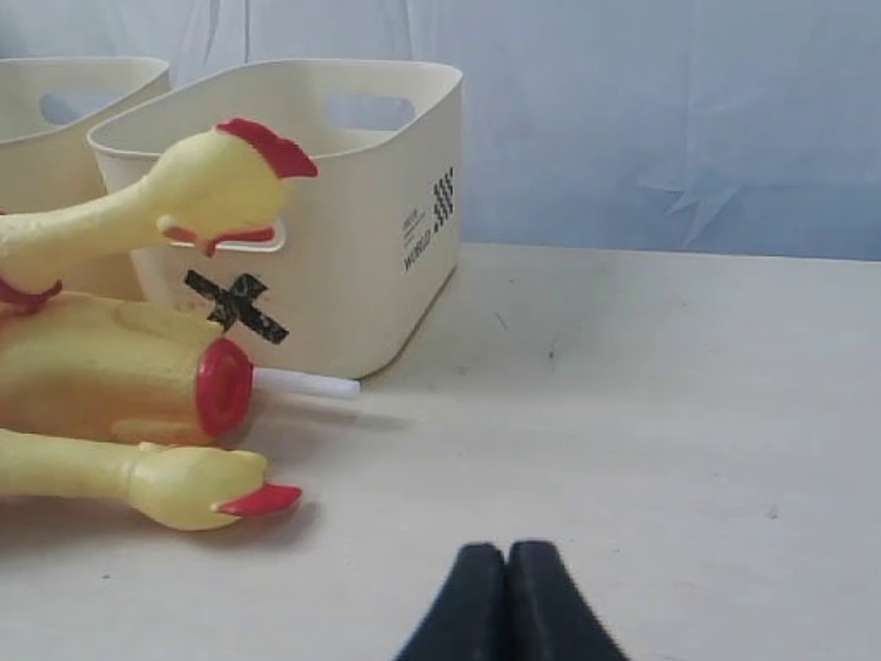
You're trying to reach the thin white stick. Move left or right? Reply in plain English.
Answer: That's left.
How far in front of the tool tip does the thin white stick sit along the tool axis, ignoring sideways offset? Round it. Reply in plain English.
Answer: Looks like 37 centimetres.
